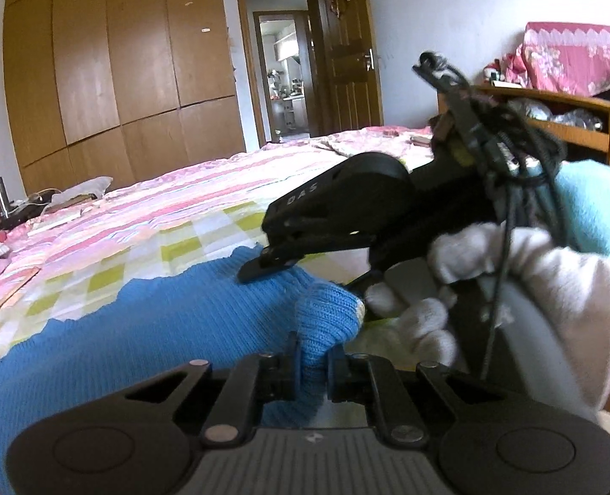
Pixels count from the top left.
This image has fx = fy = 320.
(1) Find the depth of the open door.
Solution: It's 2406mm away.
(2) Is a pink striped blanket visible? Write 1 for yes and 0 for no.
Solution: 1
(3) How far would I have to move to get from point (403, 91) to point (370, 107) in a straight line?
Solution: Best guess: 348mm.
(4) Guess how far point (72, 329) is from the lens.
Solution: Looks like 240mm.
(5) At what distance from the camera does the blue knit garment at (150, 324) appear?
Solution: The blue knit garment at (150, 324) sits about 215mm away.
(6) Give the pixel coordinates of a wardrobe.
Solution: (120, 78)
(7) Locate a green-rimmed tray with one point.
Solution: The camera can't see the green-rimmed tray from here.
